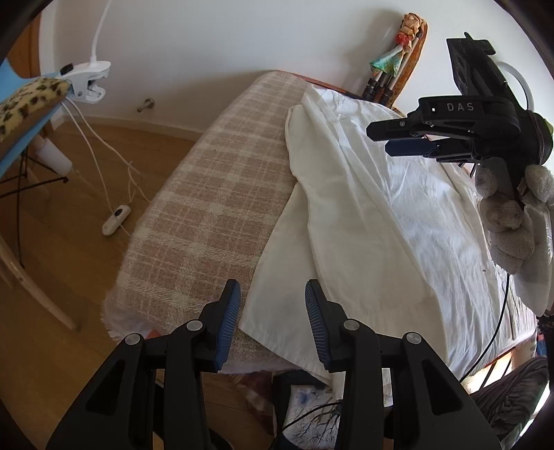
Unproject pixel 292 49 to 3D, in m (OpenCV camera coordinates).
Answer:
(0.052, -0.503, 0.438)

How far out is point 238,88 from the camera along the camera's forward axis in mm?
567

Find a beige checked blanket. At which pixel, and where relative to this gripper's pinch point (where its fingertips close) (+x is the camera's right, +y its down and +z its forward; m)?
[214, 194], offset (-0.051, -0.065, 0.050)

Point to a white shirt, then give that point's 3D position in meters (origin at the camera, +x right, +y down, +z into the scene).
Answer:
(380, 200), at (0.115, -0.030, 0.206)

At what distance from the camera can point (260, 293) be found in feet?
0.464

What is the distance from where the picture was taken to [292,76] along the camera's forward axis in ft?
1.428

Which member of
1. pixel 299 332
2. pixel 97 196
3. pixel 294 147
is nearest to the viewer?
pixel 299 332

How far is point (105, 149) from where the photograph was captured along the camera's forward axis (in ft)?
2.068

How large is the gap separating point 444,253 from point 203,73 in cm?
76.6

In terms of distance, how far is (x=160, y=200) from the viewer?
0.165m

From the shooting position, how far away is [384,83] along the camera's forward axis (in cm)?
42.0

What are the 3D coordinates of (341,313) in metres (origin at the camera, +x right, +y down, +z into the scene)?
(0.030, 0.038, 0.087)

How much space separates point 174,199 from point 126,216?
466 mm

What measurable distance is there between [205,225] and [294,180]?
10.0 centimetres

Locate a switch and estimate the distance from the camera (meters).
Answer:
(116,225), 0.466 meters

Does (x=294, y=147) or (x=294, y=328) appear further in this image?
(x=294, y=147)

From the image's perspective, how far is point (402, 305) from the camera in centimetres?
14.2

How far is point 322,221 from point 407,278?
92 millimetres

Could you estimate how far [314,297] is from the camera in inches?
3.87
